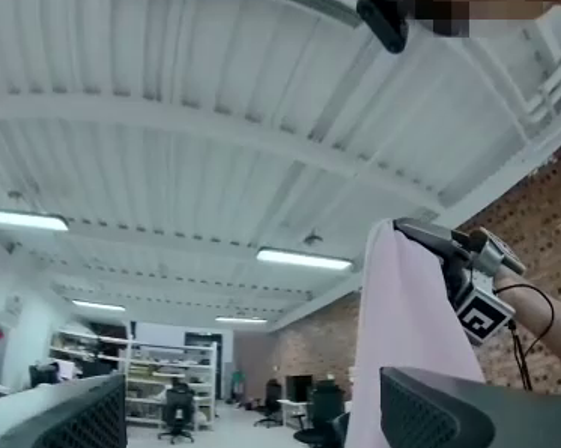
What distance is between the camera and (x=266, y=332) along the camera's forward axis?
569.9 cm

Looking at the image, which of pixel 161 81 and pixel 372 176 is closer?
pixel 161 81

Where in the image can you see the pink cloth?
[370, 445]

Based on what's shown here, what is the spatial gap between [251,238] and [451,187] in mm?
2541

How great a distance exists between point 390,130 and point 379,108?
23.6 cm

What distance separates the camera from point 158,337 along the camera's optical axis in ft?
14.96

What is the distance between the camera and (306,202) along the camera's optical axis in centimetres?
250.6

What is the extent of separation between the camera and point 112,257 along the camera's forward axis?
125.39 inches

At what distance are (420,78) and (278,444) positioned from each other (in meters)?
5.16

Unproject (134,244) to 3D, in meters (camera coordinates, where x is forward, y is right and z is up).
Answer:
(2.587, -1.875, -0.214)

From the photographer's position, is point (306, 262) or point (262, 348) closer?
point (306, 262)

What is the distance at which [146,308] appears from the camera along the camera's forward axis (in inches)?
176.80

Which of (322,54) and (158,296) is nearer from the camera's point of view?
(322,54)

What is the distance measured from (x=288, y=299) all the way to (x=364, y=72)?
440.0 cm

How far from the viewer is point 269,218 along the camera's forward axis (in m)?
2.70

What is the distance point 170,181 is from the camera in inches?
81.93

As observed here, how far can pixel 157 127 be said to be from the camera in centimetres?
140.9

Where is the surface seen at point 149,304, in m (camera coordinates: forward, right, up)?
(4.568, -3.065, -1.820)
